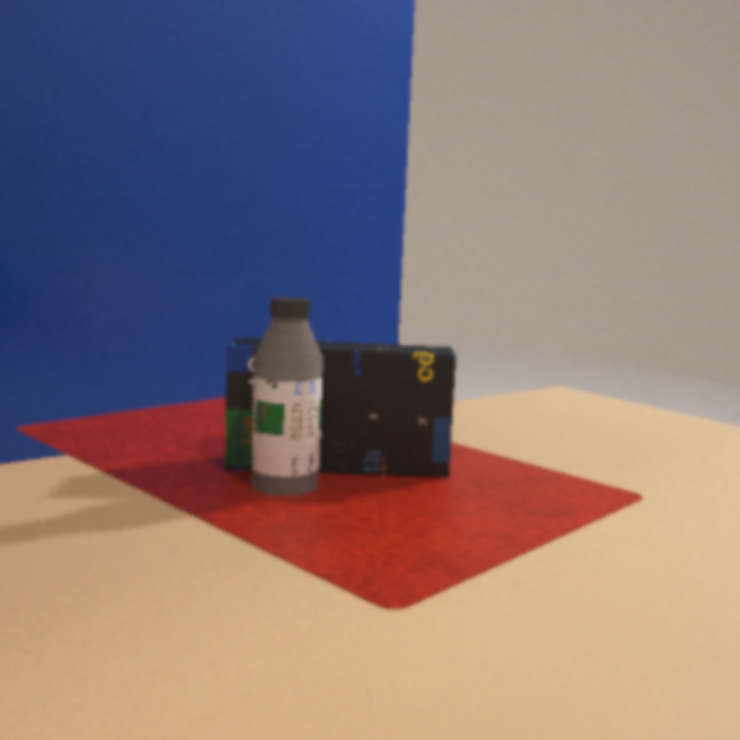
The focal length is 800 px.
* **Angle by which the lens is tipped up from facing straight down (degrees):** 80
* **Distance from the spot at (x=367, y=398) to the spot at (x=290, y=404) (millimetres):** 80
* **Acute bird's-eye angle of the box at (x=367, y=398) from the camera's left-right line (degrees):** 1
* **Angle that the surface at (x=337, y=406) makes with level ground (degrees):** 90
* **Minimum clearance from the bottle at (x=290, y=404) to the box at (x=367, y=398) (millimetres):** 6
